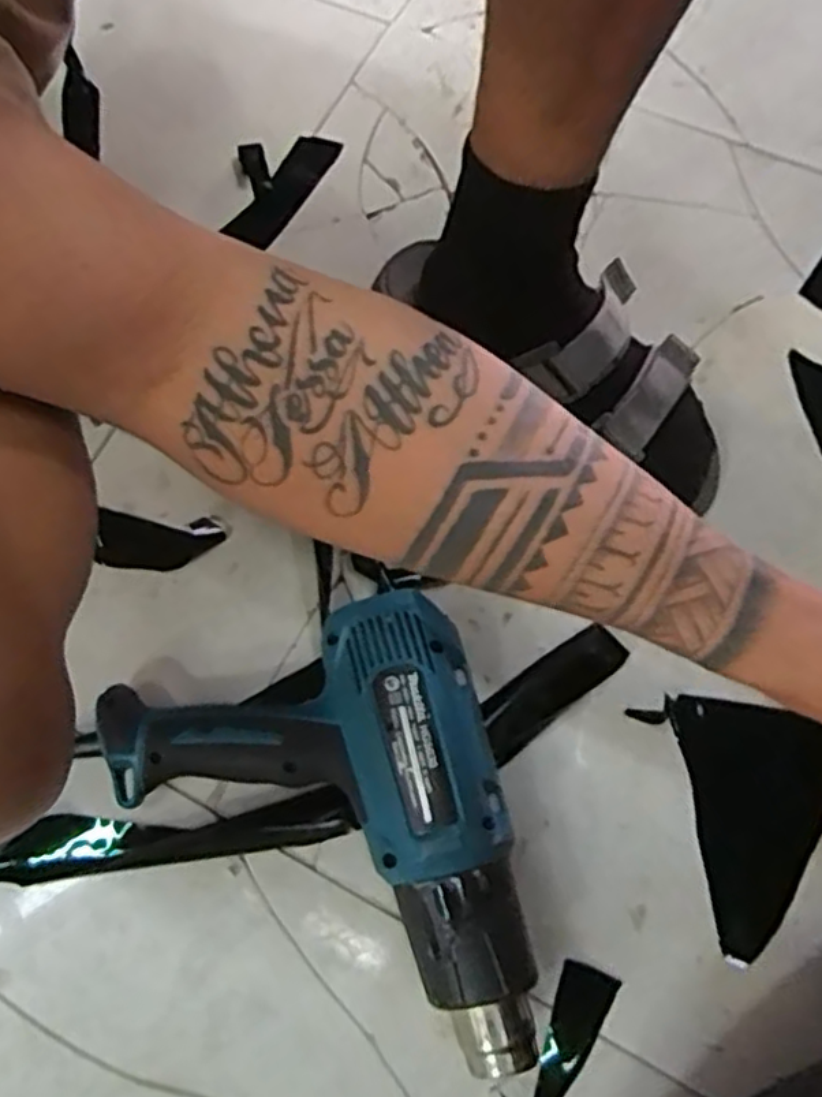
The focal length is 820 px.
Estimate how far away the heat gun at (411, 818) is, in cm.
41.8
